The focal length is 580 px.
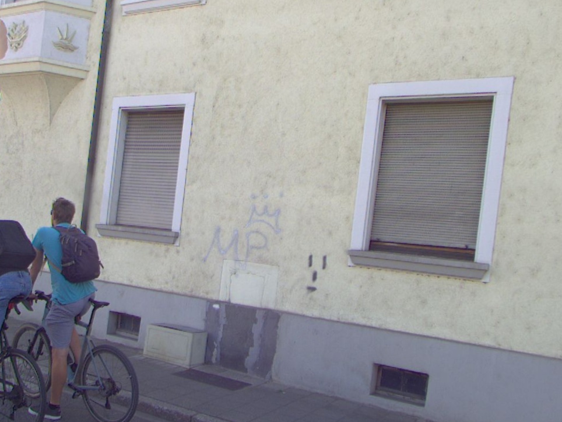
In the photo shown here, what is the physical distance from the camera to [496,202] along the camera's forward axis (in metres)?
6.41

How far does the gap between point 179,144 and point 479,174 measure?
13.4 ft

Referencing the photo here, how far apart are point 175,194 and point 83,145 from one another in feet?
6.64

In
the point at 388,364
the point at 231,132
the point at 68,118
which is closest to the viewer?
the point at 388,364

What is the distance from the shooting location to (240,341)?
733 cm

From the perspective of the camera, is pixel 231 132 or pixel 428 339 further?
pixel 231 132

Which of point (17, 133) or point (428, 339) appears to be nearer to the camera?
point (428, 339)

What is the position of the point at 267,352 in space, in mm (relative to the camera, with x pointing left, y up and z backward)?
(175, -1712, -7164)

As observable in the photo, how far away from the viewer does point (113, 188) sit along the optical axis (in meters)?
8.70

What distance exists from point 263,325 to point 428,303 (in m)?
2.02

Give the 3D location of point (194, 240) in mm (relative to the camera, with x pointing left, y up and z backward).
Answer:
(1211, -392, -7915)

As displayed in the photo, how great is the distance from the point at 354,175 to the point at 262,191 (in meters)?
1.24

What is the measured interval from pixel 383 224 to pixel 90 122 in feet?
16.2

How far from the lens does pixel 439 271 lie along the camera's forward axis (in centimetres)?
646

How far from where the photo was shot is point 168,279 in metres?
8.00

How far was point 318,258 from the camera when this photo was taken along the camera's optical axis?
715 centimetres

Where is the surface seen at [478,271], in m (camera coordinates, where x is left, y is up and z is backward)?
(-2.04, -0.62, -6.27)

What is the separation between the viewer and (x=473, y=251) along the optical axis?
6.60 m

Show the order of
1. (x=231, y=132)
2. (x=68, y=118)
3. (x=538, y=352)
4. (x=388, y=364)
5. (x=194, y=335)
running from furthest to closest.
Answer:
(x=68, y=118), (x=231, y=132), (x=194, y=335), (x=388, y=364), (x=538, y=352)

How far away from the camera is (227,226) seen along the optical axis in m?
7.74

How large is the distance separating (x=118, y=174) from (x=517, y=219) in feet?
18.2

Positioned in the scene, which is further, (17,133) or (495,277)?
(17,133)

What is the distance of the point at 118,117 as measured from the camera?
876cm
